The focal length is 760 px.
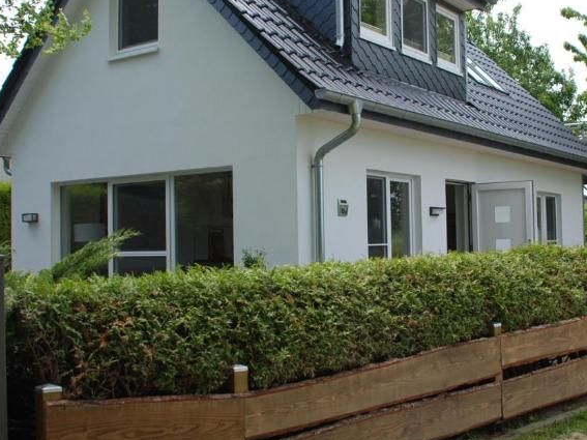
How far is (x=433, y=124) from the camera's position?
994 centimetres

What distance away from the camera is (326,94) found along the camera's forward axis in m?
8.07

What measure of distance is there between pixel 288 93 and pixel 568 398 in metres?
4.44

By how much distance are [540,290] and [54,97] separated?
7.67 metres

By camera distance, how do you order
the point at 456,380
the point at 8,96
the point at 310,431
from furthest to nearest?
the point at 8,96, the point at 456,380, the point at 310,431

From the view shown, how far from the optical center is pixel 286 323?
516cm

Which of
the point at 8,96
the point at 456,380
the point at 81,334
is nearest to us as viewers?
the point at 81,334

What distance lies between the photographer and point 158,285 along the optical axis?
4.75 meters

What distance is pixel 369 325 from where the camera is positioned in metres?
5.69

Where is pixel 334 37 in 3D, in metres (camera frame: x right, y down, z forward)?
(0.56, -2.44, 10.17)

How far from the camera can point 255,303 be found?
5.05 m

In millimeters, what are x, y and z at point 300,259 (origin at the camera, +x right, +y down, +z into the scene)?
(89, 438, 8604)

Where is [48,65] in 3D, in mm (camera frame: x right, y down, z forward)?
(-3587, -2278, 11651)

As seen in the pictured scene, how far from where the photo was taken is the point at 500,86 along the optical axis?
51.1 feet

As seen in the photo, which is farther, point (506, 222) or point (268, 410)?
point (506, 222)

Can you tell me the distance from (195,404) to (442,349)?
7.94 feet

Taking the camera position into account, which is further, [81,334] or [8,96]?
[8,96]

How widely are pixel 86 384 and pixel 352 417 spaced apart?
1997 millimetres

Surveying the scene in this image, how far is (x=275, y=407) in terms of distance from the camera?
491cm

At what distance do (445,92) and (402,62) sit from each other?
4.25ft

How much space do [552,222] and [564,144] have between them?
1.56 meters

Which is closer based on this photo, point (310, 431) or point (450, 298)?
point (310, 431)

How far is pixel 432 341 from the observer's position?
243 inches
